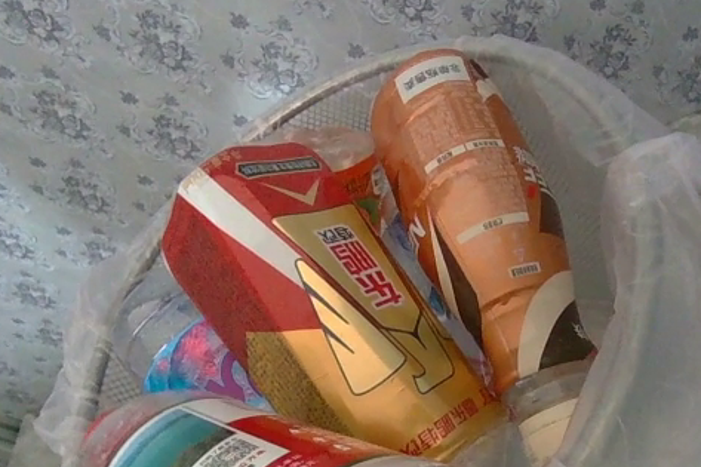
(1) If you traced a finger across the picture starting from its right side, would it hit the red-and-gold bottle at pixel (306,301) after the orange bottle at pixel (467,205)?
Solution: yes
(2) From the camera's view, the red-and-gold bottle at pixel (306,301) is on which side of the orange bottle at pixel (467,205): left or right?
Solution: left
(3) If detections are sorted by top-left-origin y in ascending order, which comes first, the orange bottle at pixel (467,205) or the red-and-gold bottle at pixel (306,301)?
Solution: the orange bottle
